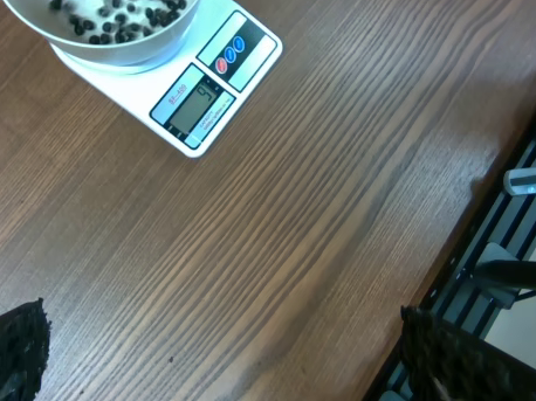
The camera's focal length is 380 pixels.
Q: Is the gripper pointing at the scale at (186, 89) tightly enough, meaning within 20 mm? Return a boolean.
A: False
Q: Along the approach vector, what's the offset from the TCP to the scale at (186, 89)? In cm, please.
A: ~29.4 cm.
